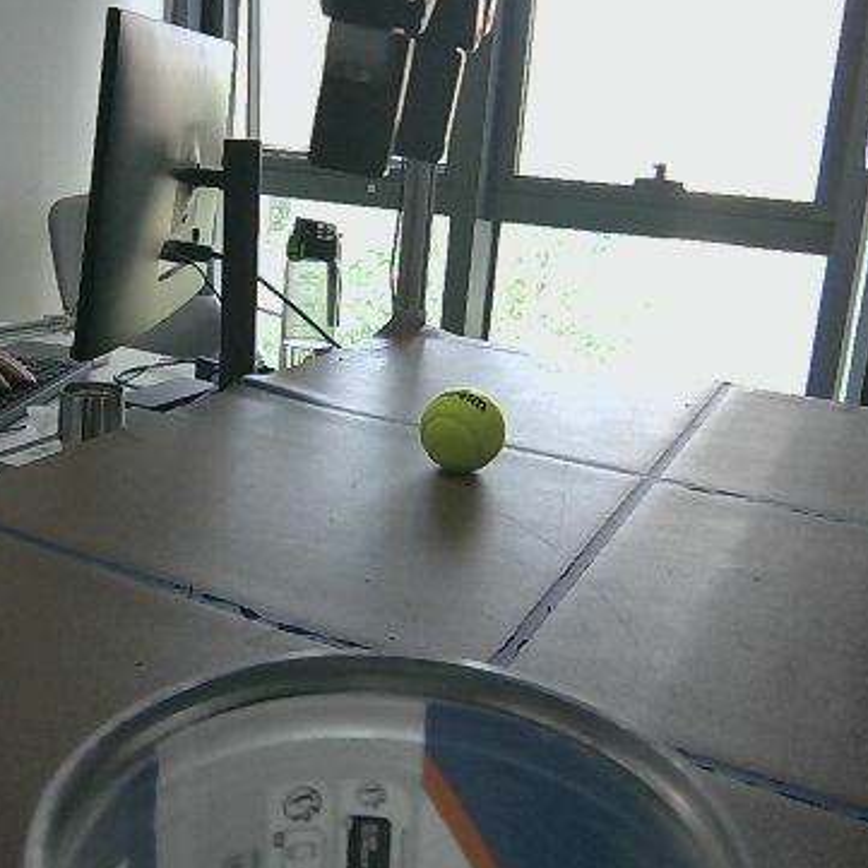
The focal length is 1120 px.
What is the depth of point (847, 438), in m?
1.056
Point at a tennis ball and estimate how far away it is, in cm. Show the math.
Position in the image: (462, 419)
Opposite edges: (419, 430), (503, 430)
Size in the image = 503 - 419 = 84 px
Actual size ≈ 6.5 cm
Distance from the camera = focal length * actual size / size in the image = 1120 * 6.5 / 84 = 86.7 cm
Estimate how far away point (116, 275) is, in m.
1.070
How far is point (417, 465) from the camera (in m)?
0.898
